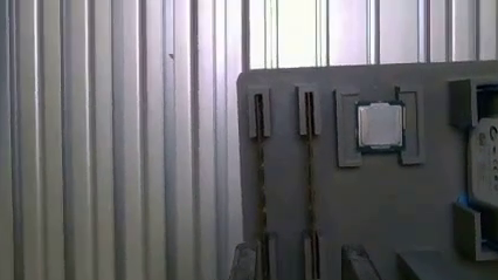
Input: Would the robot find the square processor narrow enough for its fingers, which open to 4.8 cm? Return JSON.
Output: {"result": true}
Input: Hey, the place where the grey plastic holder plate near (385, 203) is: how would the square processor near (379, 118) have to move to get there, in the camera's left/right, up/down and forward/back? Use centimetres. Positive means right and down and forward. Return JSON.
Output: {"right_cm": 0.8, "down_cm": 6.4, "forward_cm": 1.2}
